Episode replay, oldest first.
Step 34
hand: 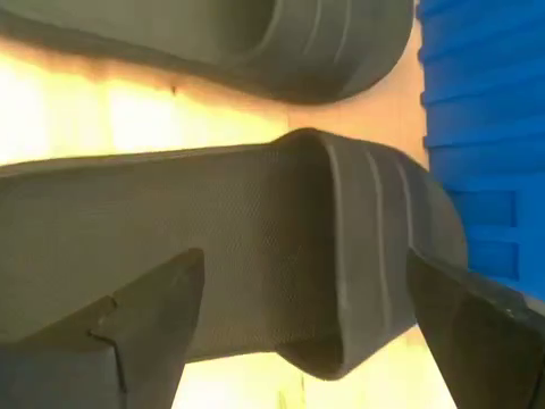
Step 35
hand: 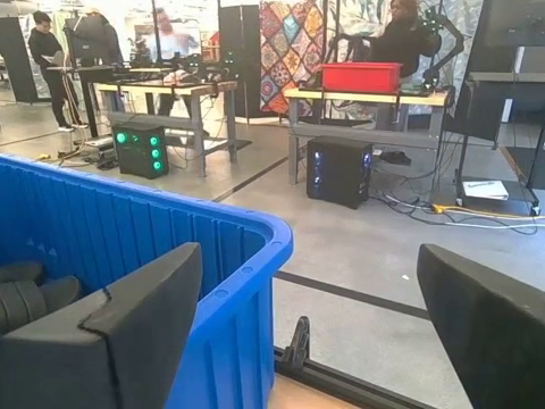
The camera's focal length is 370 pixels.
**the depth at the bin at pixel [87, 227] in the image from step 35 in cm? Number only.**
48.7

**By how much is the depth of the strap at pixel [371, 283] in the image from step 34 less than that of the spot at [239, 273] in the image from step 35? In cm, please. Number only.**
10.7

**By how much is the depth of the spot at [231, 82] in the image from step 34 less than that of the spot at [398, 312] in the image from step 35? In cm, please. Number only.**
160.0

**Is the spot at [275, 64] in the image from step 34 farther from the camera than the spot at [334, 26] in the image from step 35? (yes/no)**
No.

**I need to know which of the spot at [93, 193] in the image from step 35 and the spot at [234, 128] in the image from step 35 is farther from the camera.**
spot at [234, 128] in the image from step 35

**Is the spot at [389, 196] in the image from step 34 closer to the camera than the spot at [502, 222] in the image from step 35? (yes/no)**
Yes.

